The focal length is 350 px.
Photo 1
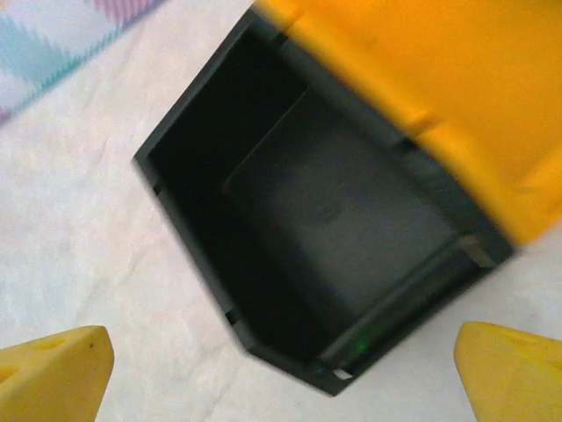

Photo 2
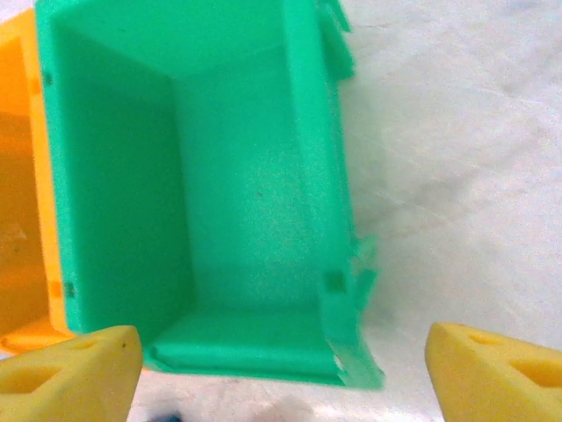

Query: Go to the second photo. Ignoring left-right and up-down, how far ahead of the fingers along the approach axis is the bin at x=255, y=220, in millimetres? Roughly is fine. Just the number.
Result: 104
